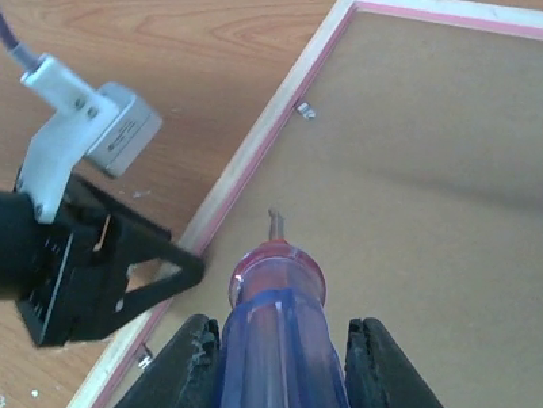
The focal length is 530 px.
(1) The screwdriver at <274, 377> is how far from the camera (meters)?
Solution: I'd say 0.073m.
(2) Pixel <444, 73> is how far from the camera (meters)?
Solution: I'd say 0.357m.
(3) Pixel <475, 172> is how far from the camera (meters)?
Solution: I'd say 0.316m.
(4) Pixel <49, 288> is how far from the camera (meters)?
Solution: I'd say 0.261m.
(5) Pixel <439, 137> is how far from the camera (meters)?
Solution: I'd say 0.336m.
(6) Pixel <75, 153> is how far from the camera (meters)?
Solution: I'd say 0.263m.
